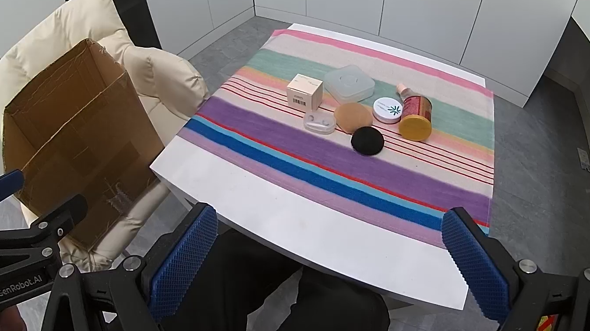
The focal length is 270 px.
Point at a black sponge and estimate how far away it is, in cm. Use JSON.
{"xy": [367, 141], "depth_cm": 44.3}
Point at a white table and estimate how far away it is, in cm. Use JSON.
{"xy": [326, 239], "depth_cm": 34.4}
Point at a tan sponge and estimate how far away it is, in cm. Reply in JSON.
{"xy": [351, 117], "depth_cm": 47.1}
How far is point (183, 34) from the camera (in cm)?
127.6
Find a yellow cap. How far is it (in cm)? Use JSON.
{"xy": [415, 120], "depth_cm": 42.6}
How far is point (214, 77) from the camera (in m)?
1.286
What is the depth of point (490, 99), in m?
0.542
